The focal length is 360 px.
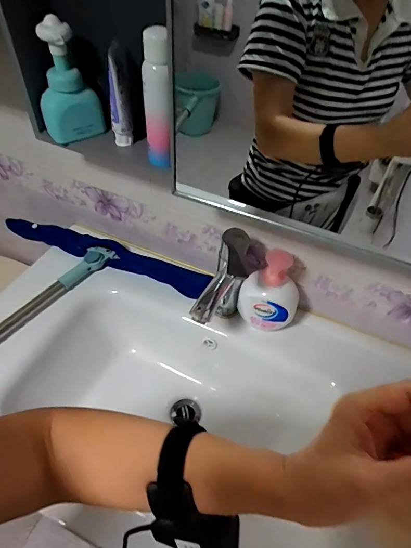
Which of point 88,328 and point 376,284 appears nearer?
point 376,284

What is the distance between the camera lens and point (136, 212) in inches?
27.84

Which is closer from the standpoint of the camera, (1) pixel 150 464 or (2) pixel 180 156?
(1) pixel 150 464

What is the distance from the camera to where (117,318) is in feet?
2.374

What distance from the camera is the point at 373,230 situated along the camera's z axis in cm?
198.8

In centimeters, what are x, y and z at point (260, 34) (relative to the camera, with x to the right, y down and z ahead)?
(10.4, -45.1, 68.5)

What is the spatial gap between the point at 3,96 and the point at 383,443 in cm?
68.1

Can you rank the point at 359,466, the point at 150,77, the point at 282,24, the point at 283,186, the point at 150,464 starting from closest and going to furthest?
the point at 359,466 → the point at 150,464 → the point at 150,77 → the point at 282,24 → the point at 283,186

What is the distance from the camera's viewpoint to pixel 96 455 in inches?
11.27

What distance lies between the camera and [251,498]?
9.89 inches

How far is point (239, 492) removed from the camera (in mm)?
253

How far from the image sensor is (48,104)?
0.519 metres

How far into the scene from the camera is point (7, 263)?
1028mm

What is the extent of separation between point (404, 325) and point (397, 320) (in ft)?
0.053

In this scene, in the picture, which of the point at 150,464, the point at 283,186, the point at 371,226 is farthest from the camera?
the point at 371,226

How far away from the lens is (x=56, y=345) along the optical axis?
2.228 ft

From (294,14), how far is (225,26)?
1.722 m

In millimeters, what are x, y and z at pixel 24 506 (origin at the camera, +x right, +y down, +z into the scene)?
(-139, 180, 281)

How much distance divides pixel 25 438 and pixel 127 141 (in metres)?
0.417

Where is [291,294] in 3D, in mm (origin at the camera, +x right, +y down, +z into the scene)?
(144, 35, 614)

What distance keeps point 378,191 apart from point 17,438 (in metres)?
1.992

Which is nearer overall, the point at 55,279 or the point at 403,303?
the point at 403,303

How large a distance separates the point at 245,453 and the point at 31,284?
57.3 cm
